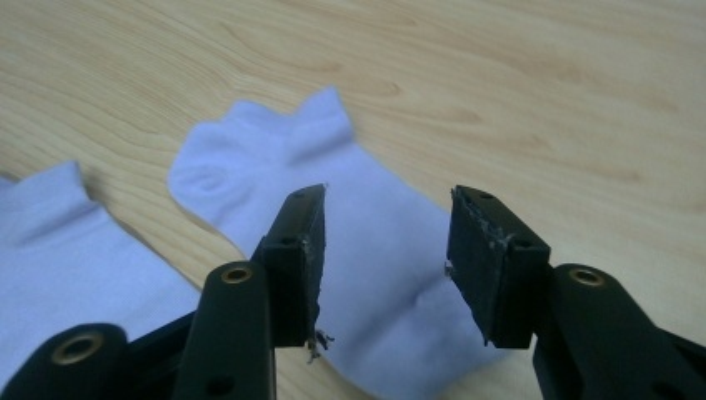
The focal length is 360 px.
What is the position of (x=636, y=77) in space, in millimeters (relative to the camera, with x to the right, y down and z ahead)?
(174, -75, 219)

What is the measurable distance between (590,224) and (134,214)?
0.734 feet

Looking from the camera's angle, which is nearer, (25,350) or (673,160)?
(25,350)

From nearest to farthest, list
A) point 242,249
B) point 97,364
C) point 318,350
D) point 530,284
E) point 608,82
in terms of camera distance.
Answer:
point 97,364 < point 530,284 < point 318,350 < point 242,249 < point 608,82

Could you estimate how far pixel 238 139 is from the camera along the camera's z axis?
0.192 m

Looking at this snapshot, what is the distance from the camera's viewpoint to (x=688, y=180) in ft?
0.599

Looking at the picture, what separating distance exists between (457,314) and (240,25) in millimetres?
231

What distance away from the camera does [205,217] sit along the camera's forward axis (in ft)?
0.581

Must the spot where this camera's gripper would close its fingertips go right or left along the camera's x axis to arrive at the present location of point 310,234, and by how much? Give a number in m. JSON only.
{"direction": "left", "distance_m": 0.018}

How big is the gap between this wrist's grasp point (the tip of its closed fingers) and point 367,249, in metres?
0.058

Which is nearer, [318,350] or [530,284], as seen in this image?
[530,284]

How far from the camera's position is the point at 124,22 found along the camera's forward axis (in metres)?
0.257

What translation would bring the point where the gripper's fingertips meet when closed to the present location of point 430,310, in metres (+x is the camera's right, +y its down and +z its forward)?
(0.025, 0.039, 0.042)

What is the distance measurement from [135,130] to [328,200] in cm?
12.3

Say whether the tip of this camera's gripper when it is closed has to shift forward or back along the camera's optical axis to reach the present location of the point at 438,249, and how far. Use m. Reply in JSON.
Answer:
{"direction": "forward", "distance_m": 0.055}

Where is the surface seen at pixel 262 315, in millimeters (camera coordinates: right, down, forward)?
(-15, 20, 62)

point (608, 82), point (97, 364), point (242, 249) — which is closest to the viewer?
point (97, 364)

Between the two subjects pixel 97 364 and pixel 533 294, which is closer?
pixel 97 364

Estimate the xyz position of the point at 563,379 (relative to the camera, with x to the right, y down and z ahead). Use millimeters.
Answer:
(36, 31, 62)

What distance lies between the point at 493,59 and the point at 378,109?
0.085 meters

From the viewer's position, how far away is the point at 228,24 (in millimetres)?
252

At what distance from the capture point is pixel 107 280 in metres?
0.160

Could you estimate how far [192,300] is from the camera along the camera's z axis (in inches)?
6.02

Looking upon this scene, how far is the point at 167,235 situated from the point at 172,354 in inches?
4.79

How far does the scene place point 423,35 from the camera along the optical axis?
0.241 meters

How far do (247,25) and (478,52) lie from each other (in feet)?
0.519

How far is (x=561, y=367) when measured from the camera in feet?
0.204
